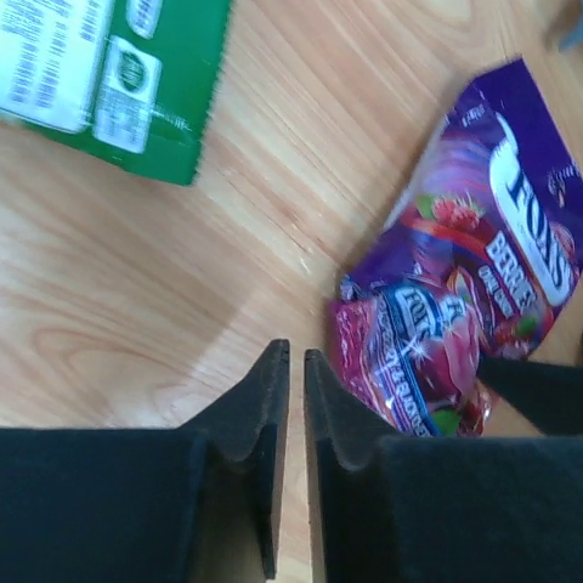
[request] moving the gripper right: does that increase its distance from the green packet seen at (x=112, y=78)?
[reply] Yes.
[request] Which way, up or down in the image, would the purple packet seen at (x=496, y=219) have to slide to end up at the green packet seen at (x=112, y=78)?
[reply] Up.
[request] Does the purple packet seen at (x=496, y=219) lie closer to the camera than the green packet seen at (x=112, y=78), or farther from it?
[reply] Farther.
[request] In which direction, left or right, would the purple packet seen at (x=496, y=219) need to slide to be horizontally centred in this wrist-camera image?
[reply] Left.
